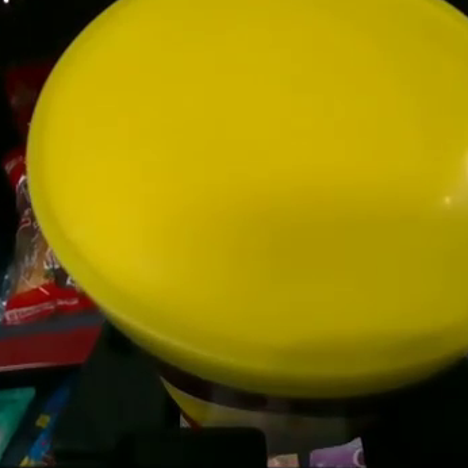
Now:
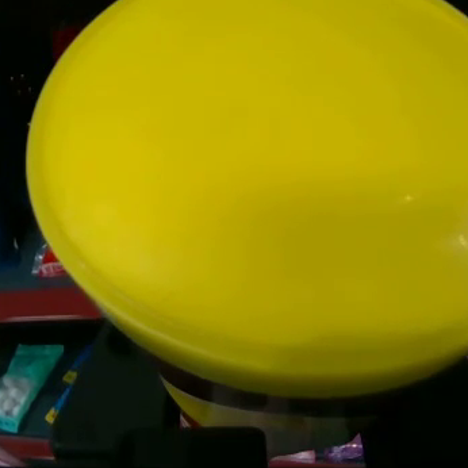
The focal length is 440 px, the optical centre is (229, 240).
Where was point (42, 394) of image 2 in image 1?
[14, 442]
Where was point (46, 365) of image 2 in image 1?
[17, 411]
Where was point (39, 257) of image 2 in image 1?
[3, 304]
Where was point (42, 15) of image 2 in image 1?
out of view
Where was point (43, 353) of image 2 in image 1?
[13, 398]
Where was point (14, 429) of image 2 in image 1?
out of view
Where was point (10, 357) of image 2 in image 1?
out of view
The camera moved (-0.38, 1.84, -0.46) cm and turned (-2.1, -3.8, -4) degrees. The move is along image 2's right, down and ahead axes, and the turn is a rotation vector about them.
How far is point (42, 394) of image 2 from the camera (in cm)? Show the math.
Same point in image 1: (14, 442)
Lens distortion: small
With the camera's turn undone = (14, 442) rotated by (2.1, 3.8, 4) degrees = (40, 403)
Disparity in y = 403 - 394 = 9 px, too small to triangulate
Depth ≈ 89.0 cm
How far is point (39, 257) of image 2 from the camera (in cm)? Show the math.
Same point in image 1: (3, 304)
Lens distortion: small
With the camera's turn undone = (3, 304) rotated by (2.1, 3.8, 4) degrees = (36, 272)
Disparity in y = 272 - 257 = 15 px
Pixels from centre = 272 - 240 = 32 px
Depth = (focal length · move down - pixels from centre · move ahead) / disparity = (440 · 1.84 - 32 · (-0.46)) / 15 = (809.6 - (-14.72)) / 15 = 824.32 / 15 = 55.0 cm
